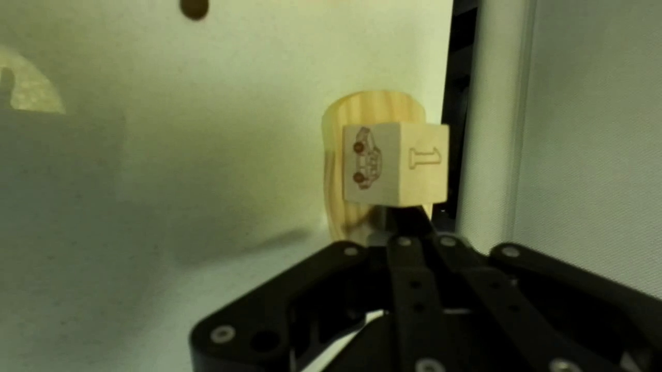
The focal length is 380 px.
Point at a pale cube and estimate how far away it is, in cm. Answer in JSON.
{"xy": [382, 164], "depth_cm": 14.5}
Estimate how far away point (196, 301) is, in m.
0.133
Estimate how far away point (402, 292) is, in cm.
9.3
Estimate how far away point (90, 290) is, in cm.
11.1
